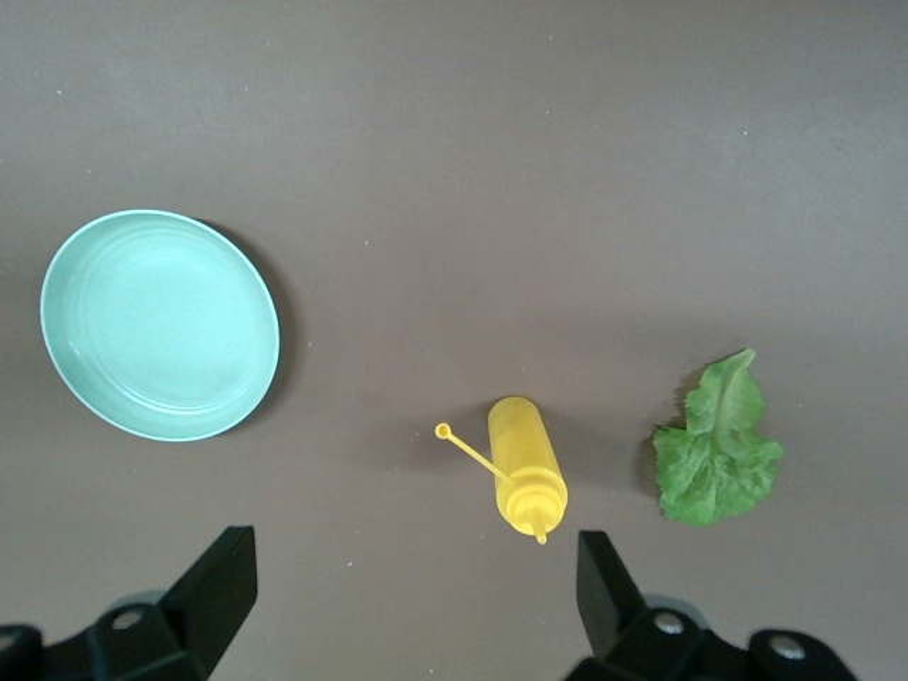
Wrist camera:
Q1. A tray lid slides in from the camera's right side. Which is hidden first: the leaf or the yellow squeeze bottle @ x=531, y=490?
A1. The leaf.

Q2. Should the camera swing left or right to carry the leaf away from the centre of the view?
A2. Left.

